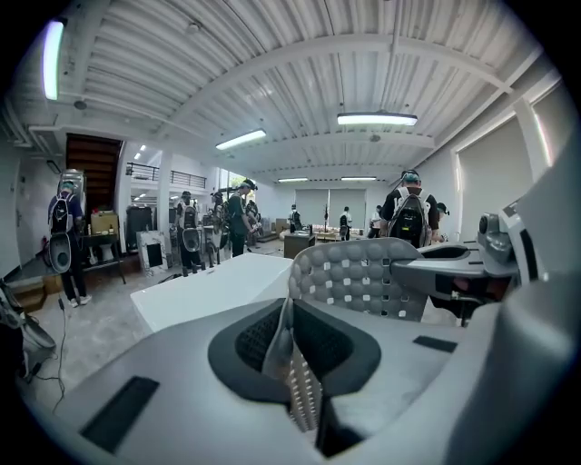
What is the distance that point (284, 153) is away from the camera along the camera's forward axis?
358.0cm

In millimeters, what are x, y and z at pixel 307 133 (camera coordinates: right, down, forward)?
(378, -2112, 2546)

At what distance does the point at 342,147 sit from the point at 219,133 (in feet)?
9.658

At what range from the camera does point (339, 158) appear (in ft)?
12.234

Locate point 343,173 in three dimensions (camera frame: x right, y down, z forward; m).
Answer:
(1.934, -2.119, 4.514)

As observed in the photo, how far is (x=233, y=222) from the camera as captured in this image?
215.0cm

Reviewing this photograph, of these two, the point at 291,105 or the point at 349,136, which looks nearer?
the point at 291,105

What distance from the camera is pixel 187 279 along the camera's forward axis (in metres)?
1.000

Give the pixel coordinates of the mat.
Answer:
(363, 277)

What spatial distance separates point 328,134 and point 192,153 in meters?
3.286

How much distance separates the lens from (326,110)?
5.905 ft

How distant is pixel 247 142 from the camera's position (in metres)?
2.872

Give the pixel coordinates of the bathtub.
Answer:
(205, 291)

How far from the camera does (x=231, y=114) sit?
6.103ft

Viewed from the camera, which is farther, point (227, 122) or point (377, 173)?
point (377, 173)

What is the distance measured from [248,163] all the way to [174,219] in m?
2.831

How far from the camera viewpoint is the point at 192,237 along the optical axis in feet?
8.006

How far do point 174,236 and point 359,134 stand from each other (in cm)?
458.5

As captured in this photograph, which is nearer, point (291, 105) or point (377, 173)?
point (291, 105)
